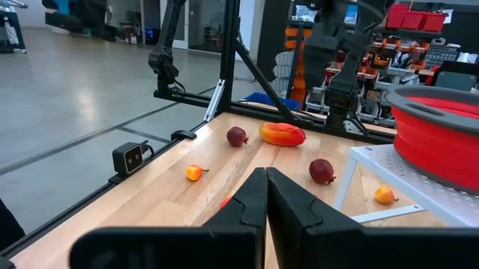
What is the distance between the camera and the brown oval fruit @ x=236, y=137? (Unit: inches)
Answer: 23.1 in or so.
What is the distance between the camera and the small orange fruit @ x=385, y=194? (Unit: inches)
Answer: 17.3 in or so.
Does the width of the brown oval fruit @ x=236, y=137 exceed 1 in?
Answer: Yes
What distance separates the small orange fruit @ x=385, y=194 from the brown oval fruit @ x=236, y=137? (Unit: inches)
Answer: approx 12.9 in
